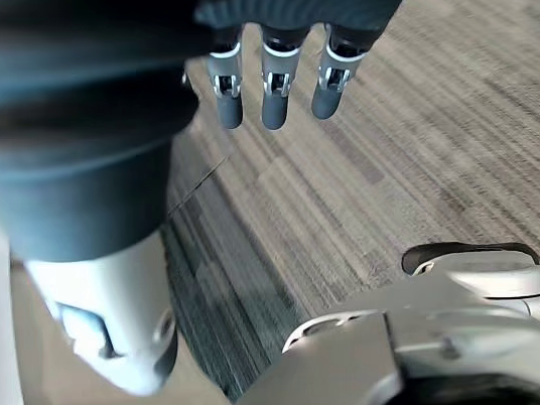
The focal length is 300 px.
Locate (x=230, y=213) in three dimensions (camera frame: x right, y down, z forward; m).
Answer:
(-0.105, 0.028, 0.806)

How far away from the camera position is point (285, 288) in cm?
68.0

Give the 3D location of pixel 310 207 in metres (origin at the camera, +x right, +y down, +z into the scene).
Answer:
(0.092, 0.010, 0.686)

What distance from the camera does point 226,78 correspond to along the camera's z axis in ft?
0.496

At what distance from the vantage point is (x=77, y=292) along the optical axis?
66mm

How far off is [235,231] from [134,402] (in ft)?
1.456

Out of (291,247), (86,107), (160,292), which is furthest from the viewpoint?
(291,247)

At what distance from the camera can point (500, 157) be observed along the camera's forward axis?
51.8 cm

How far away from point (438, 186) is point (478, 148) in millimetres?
87

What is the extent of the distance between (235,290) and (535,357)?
720mm

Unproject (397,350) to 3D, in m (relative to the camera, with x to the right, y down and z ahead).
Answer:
(0.026, 0.030, 0.064)

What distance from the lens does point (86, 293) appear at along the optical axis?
66 mm

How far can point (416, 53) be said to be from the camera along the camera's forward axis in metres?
0.620

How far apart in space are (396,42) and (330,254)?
46.6cm

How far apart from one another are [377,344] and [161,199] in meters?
0.055

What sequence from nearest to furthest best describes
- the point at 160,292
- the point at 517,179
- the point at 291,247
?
the point at 160,292
the point at 517,179
the point at 291,247

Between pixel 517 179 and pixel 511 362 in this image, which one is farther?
pixel 517 179

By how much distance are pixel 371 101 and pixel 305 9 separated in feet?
2.137

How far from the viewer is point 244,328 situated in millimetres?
712

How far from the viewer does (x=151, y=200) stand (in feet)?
0.206

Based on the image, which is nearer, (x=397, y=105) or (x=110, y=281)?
(x=110, y=281)

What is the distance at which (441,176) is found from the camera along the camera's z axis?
559 millimetres
